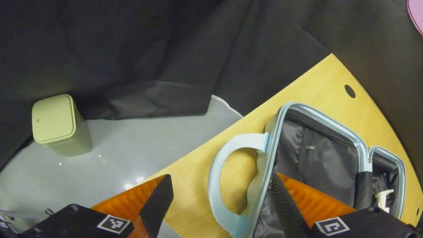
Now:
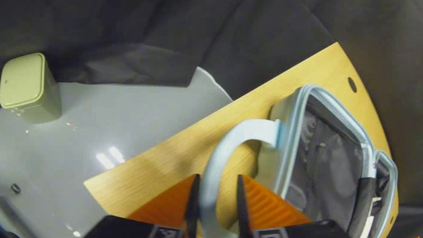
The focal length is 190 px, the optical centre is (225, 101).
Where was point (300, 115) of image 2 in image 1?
[279, 125]
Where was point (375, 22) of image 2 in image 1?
[361, 28]
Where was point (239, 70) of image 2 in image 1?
[249, 94]
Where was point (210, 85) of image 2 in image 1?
[226, 110]
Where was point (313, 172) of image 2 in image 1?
[305, 171]
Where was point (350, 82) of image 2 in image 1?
[348, 89]
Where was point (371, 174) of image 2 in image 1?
[367, 168]
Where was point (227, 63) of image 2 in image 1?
[239, 88]
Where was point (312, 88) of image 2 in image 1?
[291, 103]
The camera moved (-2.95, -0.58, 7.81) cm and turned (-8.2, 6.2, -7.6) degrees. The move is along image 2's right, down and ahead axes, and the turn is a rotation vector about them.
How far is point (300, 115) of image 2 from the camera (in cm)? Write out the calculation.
Match in image 1: (279, 125)
Lens distortion: too large to triangulate
Depth ≈ 17.9 cm
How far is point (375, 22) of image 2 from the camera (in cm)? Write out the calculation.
Match in image 1: (361, 28)
Lens distortion: too large to triangulate
Depth ≈ 42.3 cm
